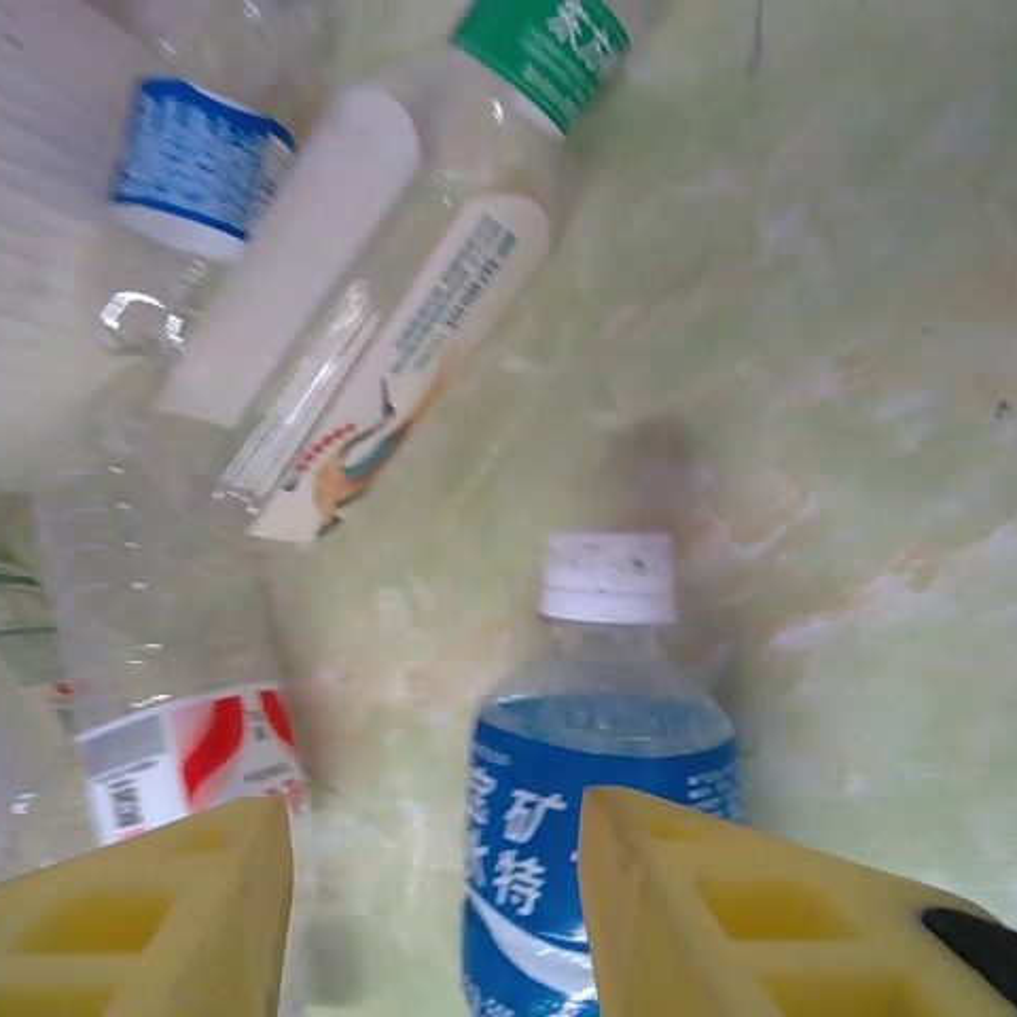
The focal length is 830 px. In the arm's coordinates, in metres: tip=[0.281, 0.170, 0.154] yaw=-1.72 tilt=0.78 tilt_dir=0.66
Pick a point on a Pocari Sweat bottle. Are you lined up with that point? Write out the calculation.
Pocari Sweat bottle: pixel (598, 710)
Where the gripper would land if lowered vertically: (762, 681)
Gap right in the image ≈ -0.023 m
Gap up in the image ≈ -0.001 m
Image right, in the arm's axes = (cos(yaw), sin(yaw)) = (cos(-1.72), sin(-1.72)) = (-0.149, -0.989)
Image up, in the arm's axes = (-sin(yaw), cos(yaw)) = (0.989, -0.149)
Move = gap right × image right + gap up × image up = -0.023 × (-0.149, -0.989) + (-0.001) × (0.989, -0.149) = (0.002, 0.023) m
Goal = tip + move = (0.281, 0.170) + (0.002, 0.023) = (0.283, 0.193) m
Distance to move = √(0.002² + 0.023²) = 0.023 m
Lined up (within 0.02 m)? 0.023 ≥ 0.02, so no
